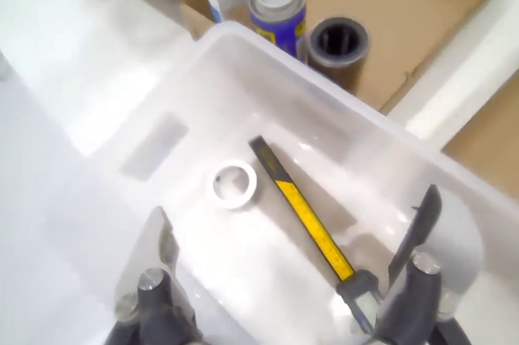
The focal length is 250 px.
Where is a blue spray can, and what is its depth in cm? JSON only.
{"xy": [277, 13], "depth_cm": 17.5}
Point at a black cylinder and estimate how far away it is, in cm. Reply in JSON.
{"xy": [338, 45], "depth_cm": 21.1}
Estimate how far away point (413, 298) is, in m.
0.07
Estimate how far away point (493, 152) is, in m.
0.24
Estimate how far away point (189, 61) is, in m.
0.17
